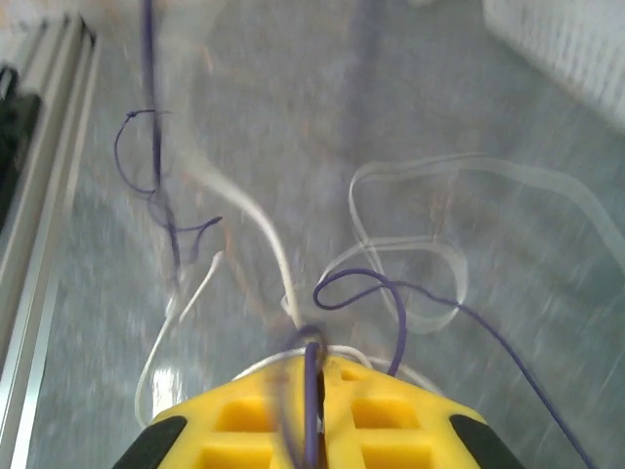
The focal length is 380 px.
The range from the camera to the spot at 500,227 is 0.226 metres.
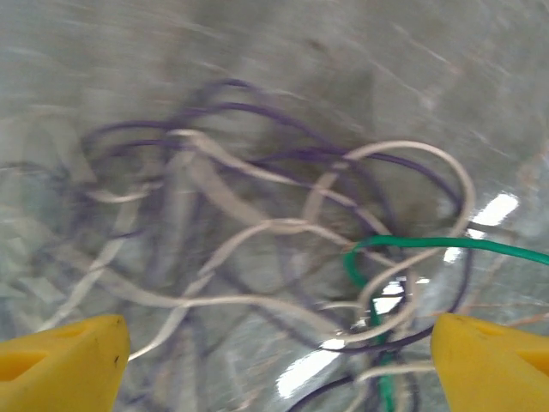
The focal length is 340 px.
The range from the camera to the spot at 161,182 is 0.124 metres.
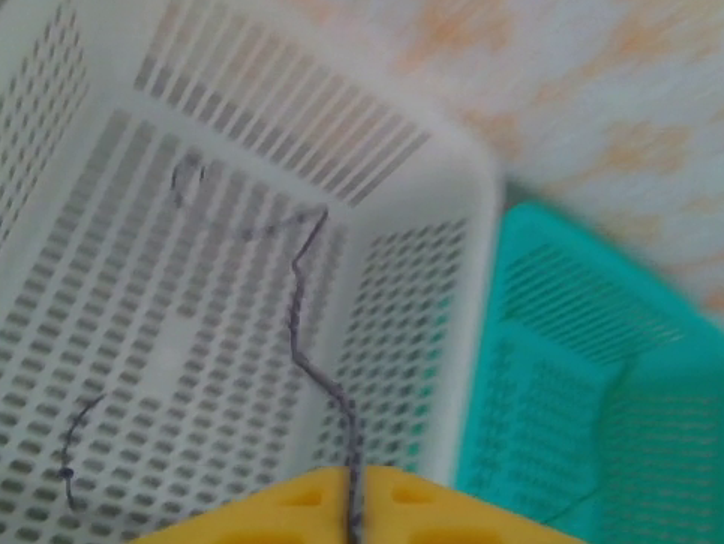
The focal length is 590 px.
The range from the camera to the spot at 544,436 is 0.477 metres.
